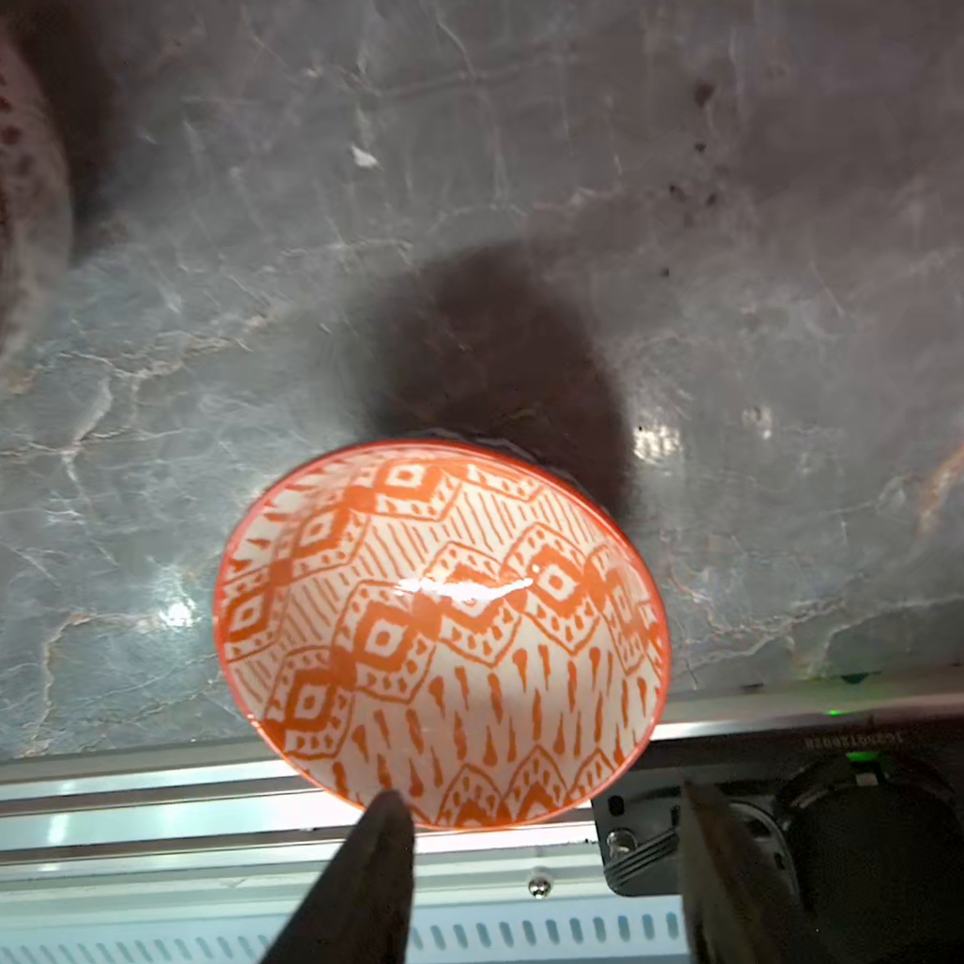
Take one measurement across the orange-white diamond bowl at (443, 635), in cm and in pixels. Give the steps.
Actual span ≈ 11.6 cm
Opposite edges: (221, 566), (664, 701)
Span in pixels = sqrt((664 - 221)^2 + (701 - 566)^2) = 463 px
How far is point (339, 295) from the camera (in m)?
0.186
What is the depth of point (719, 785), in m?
0.230
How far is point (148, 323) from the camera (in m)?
0.193
